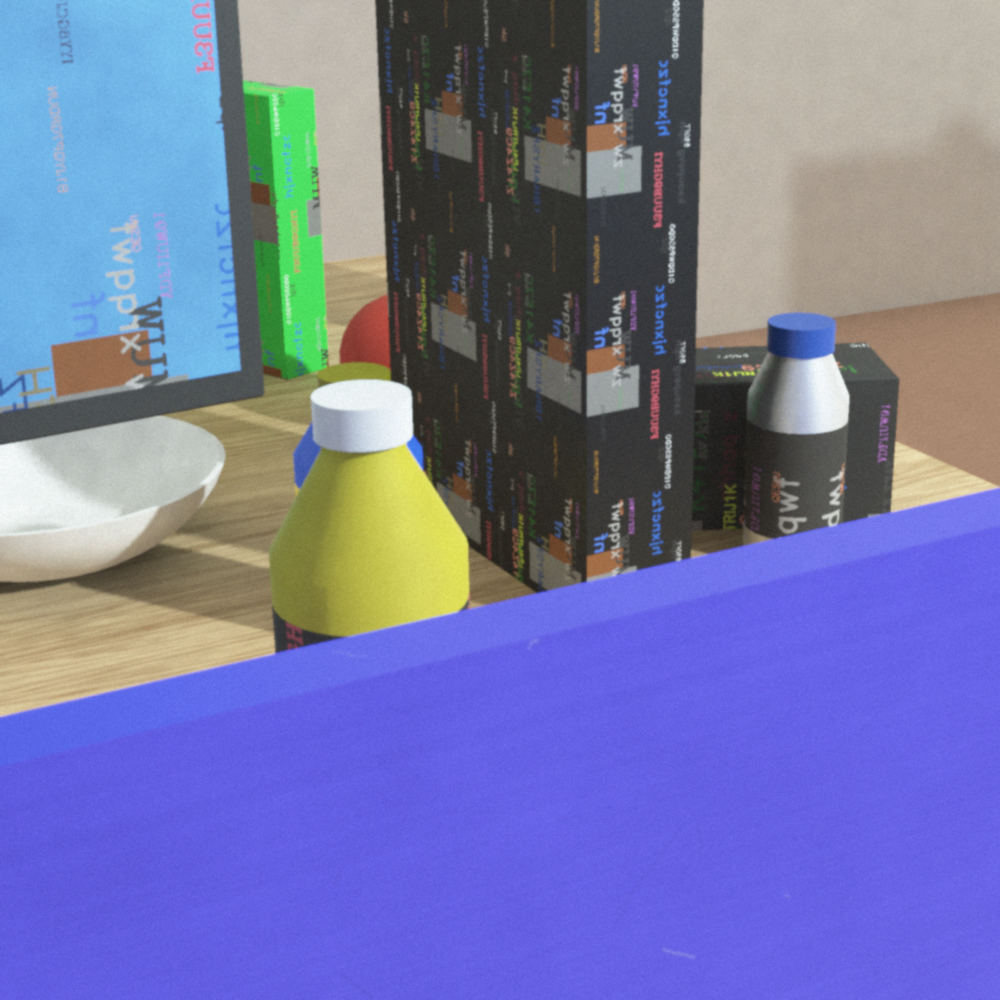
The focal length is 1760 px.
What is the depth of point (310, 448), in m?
0.72
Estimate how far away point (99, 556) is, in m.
0.78
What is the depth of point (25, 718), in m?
0.35
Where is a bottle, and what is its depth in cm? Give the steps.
Pixel: (795, 432)
Edges: (747, 428), (846, 432)
Apparent size = sqrt((846 - 747)^2 + (432 - 428)^2) = 99 px
Real size: about 4.4 cm
Distance = focal length * real size / apparent size = 1760 * 4.4 / 99 = 78.2 cm
